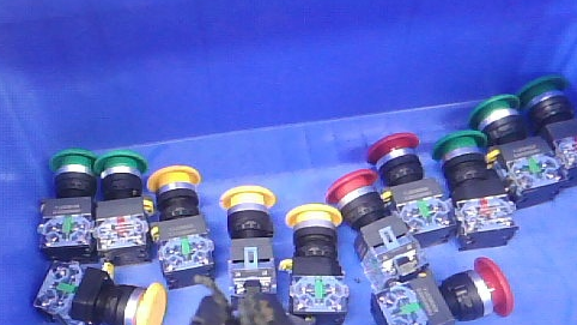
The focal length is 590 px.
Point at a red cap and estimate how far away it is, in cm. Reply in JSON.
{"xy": [400, 139], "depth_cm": 40.8}
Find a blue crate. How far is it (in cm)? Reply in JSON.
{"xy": [260, 67], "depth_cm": 40.5}
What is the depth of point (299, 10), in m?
0.37
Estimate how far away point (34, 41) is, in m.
0.36
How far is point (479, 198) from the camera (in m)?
0.39
